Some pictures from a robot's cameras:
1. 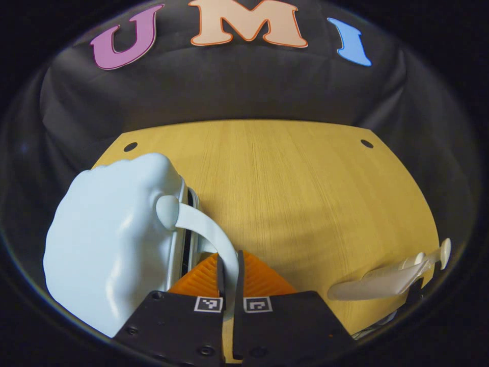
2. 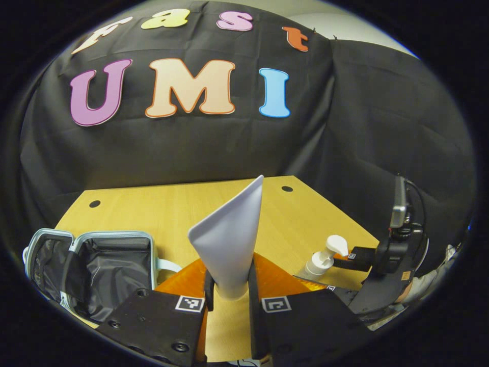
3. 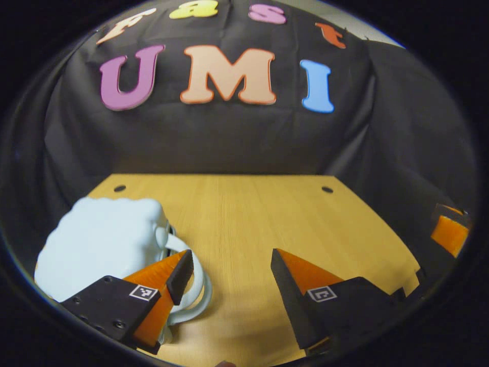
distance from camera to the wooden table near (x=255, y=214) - 43.9 cm
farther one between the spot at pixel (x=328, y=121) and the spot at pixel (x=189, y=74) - the spot at pixel (x=328, y=121)
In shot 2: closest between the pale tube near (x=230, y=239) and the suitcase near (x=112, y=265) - the pale tube
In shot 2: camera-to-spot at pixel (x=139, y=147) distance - 52.5 cm
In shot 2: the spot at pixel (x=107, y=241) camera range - 25.3 cm
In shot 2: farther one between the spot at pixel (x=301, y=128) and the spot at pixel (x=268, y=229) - the spot at pixel (x=301, y=128)
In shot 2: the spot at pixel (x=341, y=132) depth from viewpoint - 76.2 cm
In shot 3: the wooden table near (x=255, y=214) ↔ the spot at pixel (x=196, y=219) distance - 15.9 cm
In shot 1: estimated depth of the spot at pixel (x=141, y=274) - 9.0 cm
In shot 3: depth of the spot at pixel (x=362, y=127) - 62.4 cm
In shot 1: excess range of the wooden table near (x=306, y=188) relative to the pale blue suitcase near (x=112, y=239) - 24.5 cm
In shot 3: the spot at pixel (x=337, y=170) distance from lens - 68.2 cm
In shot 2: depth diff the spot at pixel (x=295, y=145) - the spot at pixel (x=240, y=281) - 71.0 cm
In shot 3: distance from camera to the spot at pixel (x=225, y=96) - 48.9 cm
